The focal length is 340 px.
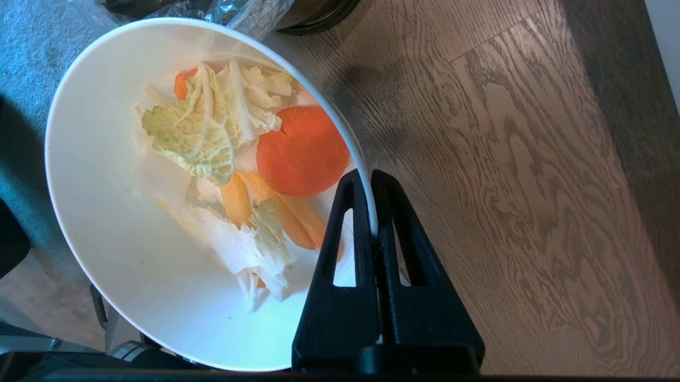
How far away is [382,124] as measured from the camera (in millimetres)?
600

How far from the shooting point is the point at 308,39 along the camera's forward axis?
561mm

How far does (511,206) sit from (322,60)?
0.424m

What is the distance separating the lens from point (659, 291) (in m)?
0.623

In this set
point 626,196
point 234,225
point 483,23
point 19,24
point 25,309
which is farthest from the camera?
point 25,309

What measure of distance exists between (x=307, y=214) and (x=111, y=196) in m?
0.083

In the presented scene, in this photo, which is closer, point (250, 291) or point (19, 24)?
point (250, 291)

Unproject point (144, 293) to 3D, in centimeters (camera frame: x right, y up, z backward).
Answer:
(-8.4, -4.3, -14.3)

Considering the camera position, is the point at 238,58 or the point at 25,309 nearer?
the point at 238,58

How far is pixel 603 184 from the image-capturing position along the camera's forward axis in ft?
1.825

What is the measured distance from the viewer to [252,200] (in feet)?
0.453

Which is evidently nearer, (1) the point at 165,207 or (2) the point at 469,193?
(1) the point at 165,207

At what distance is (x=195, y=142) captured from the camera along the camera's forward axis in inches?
4.98

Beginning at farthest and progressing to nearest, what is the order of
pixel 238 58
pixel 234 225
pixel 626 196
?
pixel 626 196
pixel 234 225
pixel 238 58

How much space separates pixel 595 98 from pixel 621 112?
1.73 inches

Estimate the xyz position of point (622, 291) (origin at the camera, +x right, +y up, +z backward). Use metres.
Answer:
(0.535, -0.188, -0.642)

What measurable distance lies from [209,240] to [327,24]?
0.470 meters

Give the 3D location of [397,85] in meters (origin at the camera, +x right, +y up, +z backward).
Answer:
(0.091, 0.177, -0.562)

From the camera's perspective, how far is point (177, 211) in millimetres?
157

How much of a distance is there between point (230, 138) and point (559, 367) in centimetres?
91.2

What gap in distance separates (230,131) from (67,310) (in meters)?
1.477

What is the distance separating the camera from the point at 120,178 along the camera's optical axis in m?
0.143

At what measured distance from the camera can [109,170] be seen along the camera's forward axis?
140 millimetres
